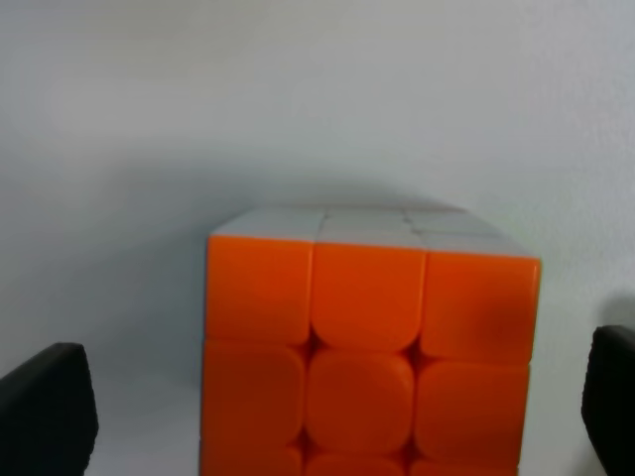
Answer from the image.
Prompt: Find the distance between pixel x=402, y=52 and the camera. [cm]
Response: about 14 centimeters

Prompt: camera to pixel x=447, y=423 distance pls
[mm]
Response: about 96 millimeters

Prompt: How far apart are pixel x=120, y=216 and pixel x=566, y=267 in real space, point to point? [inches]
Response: about 4 inches

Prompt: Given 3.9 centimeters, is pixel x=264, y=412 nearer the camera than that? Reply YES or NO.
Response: NO

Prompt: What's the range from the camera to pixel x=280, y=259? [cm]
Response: about 9 centimeters

